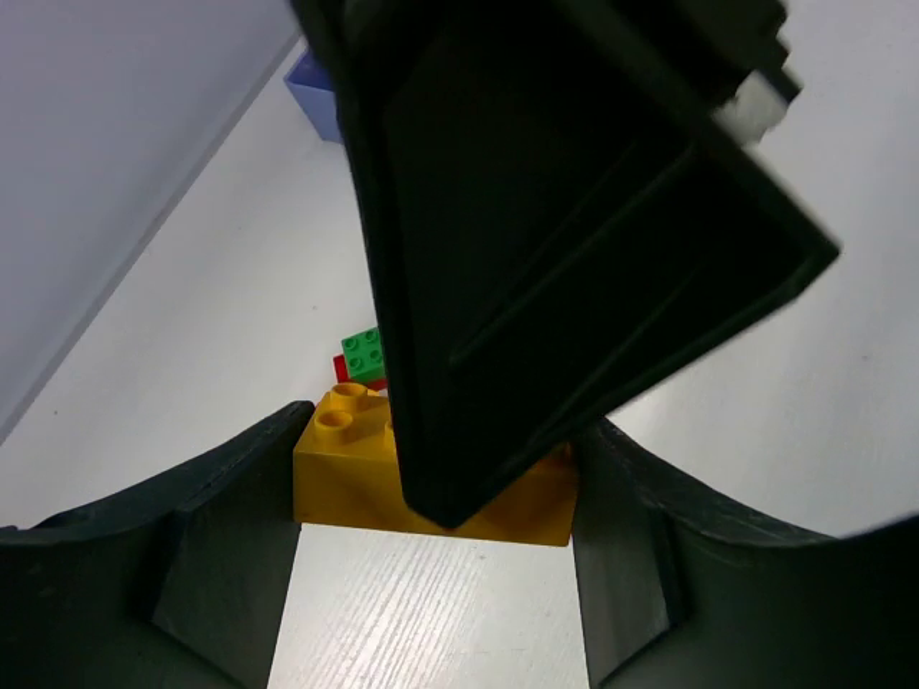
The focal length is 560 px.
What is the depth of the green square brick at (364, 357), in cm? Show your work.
True span ~ 3.5 cm
Edges: (358, 333), (370, 381)
Span in the image = sqrt((370 - 358)**2 + (381 - 333)**2) = 49 px
Distance from the camera = focal length * true span / span in the image = 560 * 3.5 / 49 = 40.0 cm
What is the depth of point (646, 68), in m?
0.058
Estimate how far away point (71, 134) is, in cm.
49.9
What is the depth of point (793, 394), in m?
0.355
